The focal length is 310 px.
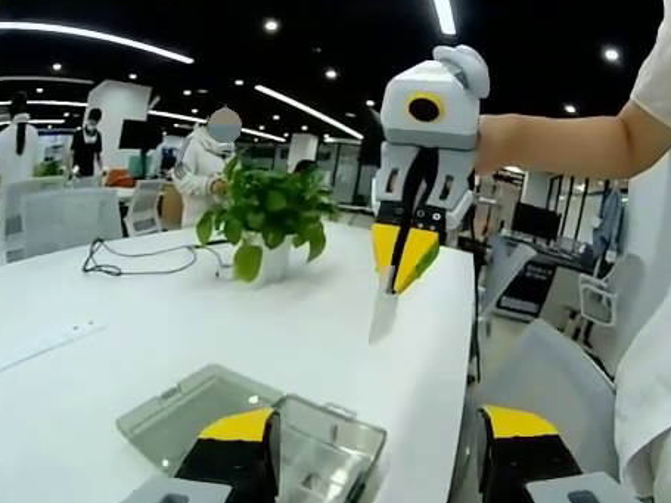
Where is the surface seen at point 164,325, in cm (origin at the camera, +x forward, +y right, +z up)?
(47.0, -30.1, -11.9)

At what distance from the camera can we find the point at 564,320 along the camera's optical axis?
2.178m

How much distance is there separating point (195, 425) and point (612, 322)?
8.291ft

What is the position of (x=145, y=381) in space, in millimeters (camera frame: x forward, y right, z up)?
(324, -254, -159)

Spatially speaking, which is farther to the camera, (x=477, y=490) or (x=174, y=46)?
(x=174, y=46)

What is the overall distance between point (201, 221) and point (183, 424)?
495 millimetres

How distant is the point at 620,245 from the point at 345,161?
446.0 centimetres

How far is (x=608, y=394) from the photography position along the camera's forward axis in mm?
160

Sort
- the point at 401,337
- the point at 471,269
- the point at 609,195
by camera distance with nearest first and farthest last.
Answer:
the point at 401,337
the point at 471,269
the point at 609,195

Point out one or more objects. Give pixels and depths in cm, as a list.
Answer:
- box (313,462): 25.6 cm

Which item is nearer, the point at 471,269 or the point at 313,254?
the point at 313,254

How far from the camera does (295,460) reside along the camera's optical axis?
0.255 metres

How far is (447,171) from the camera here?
0.225 metres

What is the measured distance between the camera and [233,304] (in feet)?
1.980

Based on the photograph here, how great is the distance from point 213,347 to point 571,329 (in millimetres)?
2839

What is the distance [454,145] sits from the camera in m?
0.225

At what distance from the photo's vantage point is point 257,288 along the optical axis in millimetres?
715

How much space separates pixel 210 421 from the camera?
0.264 metres
